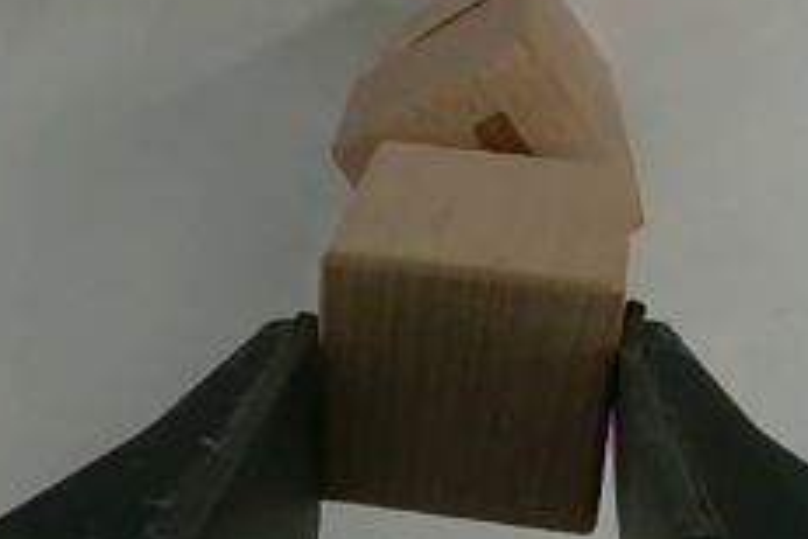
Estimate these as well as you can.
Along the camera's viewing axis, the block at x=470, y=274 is 0.131 m out.
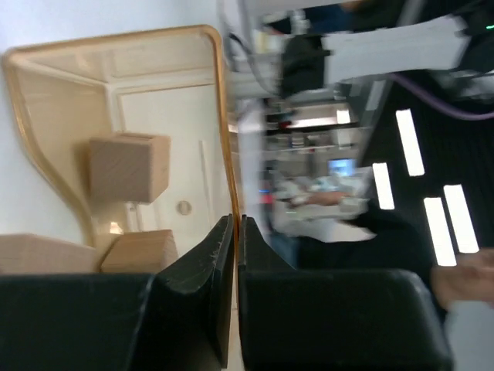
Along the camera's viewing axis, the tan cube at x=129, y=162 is 0.153 m out.
